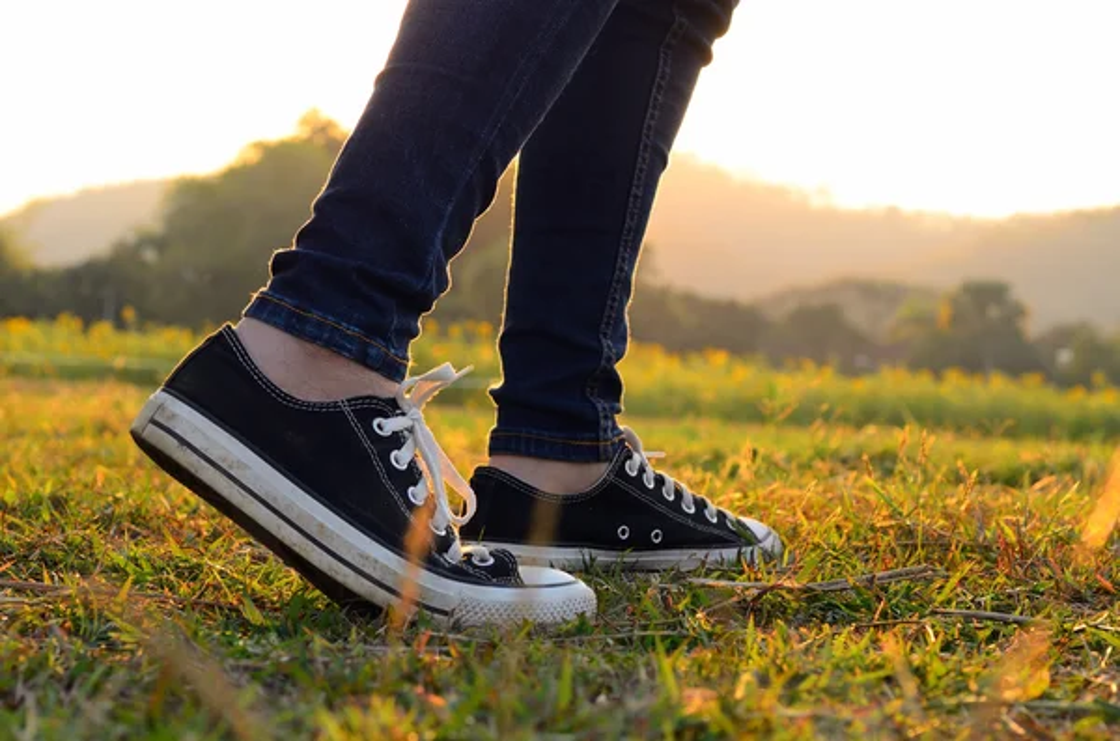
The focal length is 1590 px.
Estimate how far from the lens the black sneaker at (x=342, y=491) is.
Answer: ~82.1 cm
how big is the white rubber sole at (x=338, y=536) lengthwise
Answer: ~25.2 cm
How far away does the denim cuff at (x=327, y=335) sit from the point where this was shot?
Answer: ~80.9 cm
